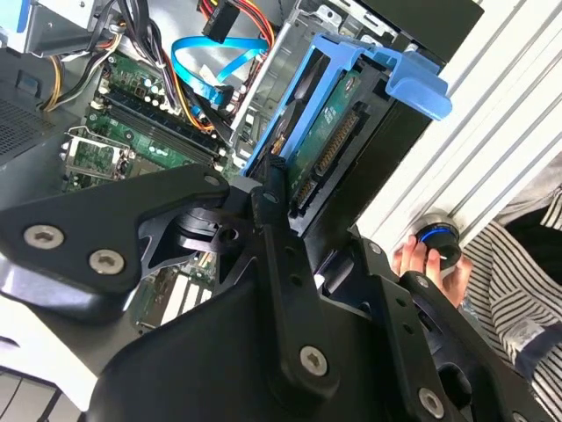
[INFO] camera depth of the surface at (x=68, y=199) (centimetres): 7.5
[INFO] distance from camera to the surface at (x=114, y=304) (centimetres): 6.3
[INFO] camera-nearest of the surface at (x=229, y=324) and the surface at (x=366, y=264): surface at (x=229, y=324)
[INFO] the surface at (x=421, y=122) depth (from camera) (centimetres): 10.5
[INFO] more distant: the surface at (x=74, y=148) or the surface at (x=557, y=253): surface at (x=557, y=253)
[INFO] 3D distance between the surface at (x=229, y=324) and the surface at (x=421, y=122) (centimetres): 8.0
